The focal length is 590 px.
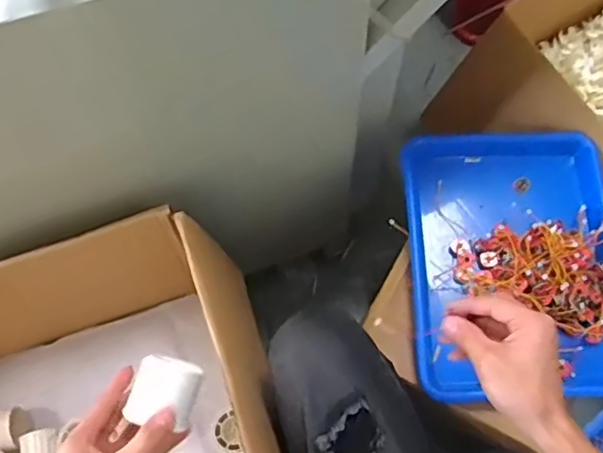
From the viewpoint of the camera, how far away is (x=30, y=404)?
2.546 feet

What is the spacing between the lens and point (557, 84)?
0.76 meters

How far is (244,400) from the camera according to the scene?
22.10 inches

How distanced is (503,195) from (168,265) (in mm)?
422

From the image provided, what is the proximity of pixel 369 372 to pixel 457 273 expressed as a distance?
0.19 m

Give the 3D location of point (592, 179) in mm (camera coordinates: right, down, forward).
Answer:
(371, -60, 729)

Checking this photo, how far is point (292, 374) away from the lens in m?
0.58

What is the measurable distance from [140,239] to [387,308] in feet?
0.97

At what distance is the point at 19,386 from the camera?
0.79 metres

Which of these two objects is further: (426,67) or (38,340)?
(426,67)

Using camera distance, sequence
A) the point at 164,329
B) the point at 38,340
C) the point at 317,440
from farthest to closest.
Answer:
the point at 164,329, the point at 38,340, the point at 317,440

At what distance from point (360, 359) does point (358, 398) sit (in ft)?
0.14

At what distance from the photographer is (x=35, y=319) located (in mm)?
682

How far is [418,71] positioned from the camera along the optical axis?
1.25 m

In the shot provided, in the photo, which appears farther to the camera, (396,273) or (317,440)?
(396,273)

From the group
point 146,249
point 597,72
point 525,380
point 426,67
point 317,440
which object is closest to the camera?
point 525,380

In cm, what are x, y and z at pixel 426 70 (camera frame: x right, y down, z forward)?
(26.5, -32.9, 124.6)

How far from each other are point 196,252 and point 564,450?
387 millimetres

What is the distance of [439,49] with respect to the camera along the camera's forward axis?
47.76 inches

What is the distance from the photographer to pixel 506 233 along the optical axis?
0.70 metres

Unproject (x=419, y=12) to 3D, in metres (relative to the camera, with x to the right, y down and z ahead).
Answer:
(0.115, -0.208, 0.575)

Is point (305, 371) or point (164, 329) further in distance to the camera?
point (164, 329)

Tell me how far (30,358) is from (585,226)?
74.2 cm
